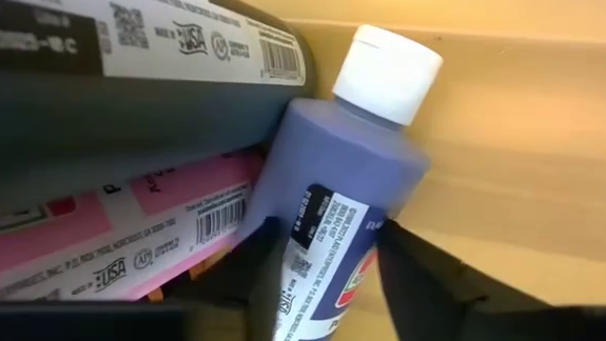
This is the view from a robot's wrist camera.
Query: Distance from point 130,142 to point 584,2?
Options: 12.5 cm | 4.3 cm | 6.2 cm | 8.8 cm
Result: 12.5 cm
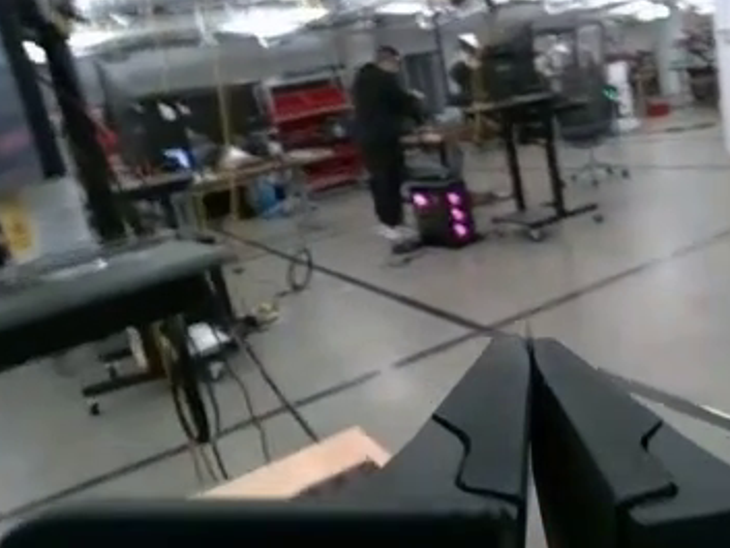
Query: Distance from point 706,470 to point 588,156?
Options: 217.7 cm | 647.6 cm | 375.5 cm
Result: 647.6 cm
